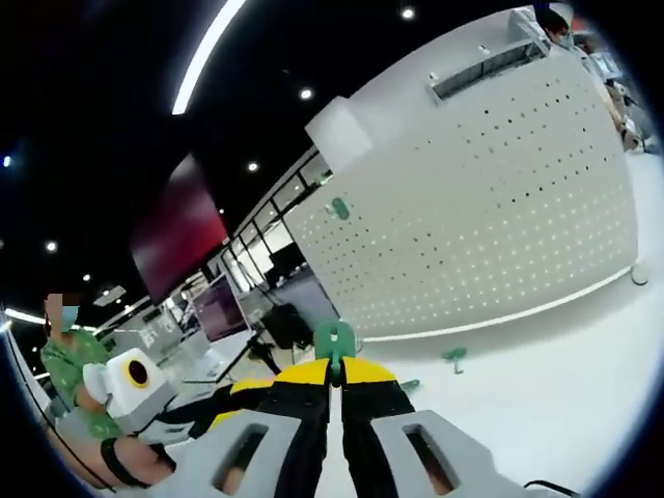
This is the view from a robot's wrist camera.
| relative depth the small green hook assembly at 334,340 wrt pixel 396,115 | -214 centimetres. |
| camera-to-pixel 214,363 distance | 61 centimetres. |
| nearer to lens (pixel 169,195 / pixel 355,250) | Pixel 355,250. |
